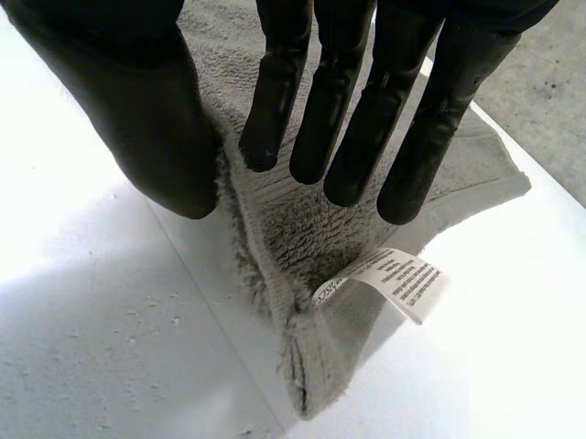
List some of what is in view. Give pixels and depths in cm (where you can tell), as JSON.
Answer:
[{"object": "table", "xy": [111, 320], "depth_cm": 10.4}, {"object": "white label", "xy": [403, 279]}, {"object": "towel", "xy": [293, 230]}]

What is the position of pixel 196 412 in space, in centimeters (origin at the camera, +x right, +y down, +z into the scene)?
(-2.6, 5.5, 10.1)

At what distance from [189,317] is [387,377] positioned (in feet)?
0.278

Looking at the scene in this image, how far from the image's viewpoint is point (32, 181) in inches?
4.64

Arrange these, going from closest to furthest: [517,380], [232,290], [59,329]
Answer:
[59,329], [232,290], [517,380]

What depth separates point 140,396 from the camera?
97 millimetres

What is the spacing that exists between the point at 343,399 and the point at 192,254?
7.7cm

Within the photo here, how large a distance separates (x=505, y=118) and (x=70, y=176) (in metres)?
0.570

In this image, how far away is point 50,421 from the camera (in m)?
0.085

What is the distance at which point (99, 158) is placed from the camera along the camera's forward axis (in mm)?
136

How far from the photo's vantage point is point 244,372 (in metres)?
0.114

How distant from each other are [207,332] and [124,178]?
0.066m

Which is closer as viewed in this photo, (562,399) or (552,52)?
(562,399)

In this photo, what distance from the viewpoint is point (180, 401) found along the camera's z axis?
10.1 cm

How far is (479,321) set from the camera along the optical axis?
197mm

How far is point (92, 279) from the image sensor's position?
10.8 cm

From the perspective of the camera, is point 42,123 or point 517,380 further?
point 517,380

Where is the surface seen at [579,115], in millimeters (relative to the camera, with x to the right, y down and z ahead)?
(377, -131, 465)
